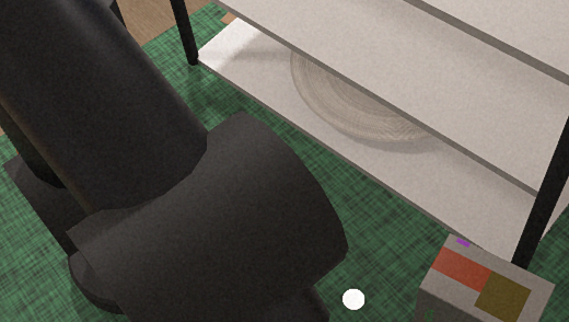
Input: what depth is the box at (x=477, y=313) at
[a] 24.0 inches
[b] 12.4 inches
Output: [a]
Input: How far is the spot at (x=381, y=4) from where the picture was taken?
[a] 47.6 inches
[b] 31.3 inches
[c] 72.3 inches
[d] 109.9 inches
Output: [b]
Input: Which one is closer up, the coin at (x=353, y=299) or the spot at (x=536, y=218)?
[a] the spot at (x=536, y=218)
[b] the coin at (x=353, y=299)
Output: [a]
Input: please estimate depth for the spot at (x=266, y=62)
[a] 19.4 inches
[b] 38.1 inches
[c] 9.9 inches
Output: [b]
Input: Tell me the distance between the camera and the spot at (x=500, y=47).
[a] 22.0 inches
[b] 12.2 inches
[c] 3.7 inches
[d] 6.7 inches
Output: [a]
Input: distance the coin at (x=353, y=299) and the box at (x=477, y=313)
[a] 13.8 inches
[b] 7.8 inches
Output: [b]
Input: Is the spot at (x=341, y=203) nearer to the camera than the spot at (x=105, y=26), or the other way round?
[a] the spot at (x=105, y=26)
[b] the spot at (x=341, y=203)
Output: [a]
